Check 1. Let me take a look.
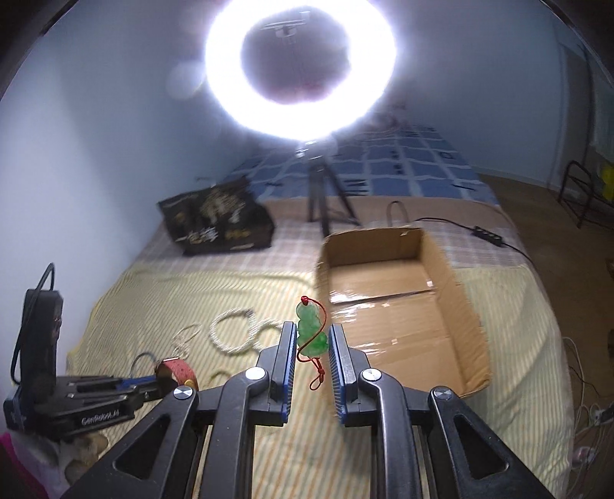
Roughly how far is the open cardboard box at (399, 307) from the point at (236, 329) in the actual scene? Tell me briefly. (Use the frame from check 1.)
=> Close to 9.5in.
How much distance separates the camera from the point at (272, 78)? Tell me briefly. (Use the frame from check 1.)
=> Roughly 10.6in from the viewpoint.
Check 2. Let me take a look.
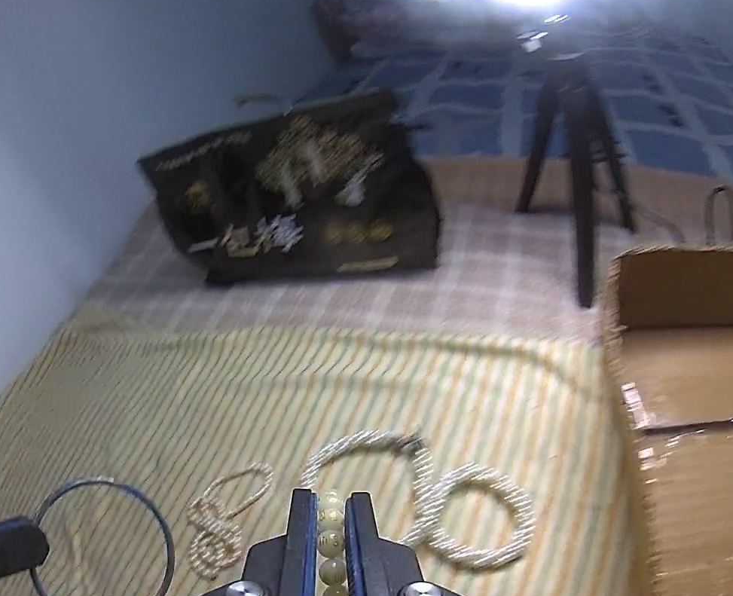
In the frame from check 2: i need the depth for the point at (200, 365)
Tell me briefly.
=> Looks like 14.0in.
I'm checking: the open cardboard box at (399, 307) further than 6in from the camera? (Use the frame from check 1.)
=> Yes
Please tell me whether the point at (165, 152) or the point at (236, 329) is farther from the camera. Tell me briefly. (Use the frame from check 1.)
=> the point at (165, 152)
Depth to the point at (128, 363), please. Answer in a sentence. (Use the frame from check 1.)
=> It's roughly 12.1in from the lens.
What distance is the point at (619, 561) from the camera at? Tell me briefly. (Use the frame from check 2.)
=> 7.1in, roughly.
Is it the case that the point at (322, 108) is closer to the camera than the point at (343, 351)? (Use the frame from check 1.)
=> No
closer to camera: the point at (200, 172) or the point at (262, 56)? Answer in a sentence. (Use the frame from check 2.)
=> The point at (200, 172) is closest.
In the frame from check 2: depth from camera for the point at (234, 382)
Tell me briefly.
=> 13.1in or so.
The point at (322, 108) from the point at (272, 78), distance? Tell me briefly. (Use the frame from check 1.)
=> Best guess: 3.6in.
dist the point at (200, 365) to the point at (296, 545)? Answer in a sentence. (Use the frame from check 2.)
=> I get 11.6in.
